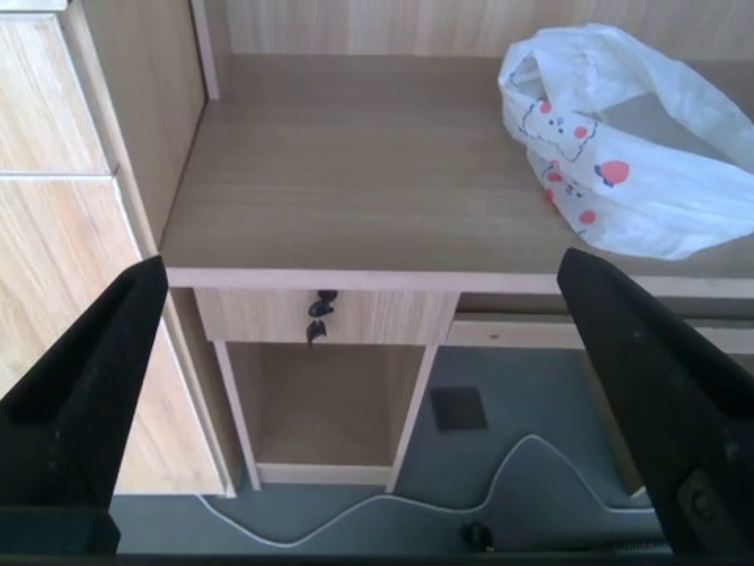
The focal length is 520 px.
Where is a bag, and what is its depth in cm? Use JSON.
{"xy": [641, 142], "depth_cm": 49.4}
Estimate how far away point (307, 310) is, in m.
0.579
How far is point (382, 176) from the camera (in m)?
0.619
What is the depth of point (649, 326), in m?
0.099
